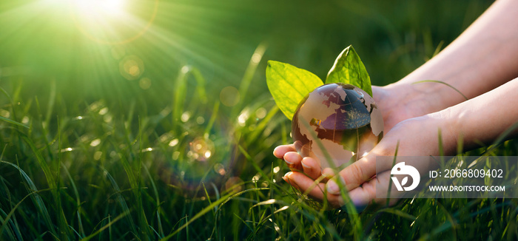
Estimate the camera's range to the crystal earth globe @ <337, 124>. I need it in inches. Estimated at 16.3 inches.
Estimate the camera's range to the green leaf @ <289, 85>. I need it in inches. Estimated at 18.6 inches.
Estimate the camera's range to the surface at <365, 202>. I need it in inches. Estimated at 16.8 inches.
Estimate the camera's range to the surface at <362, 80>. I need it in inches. Estimated at 18.2 inches.
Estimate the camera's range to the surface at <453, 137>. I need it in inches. Estimated at 17.9 inches.
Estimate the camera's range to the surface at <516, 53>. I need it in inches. Estimated at 22.3 inches.
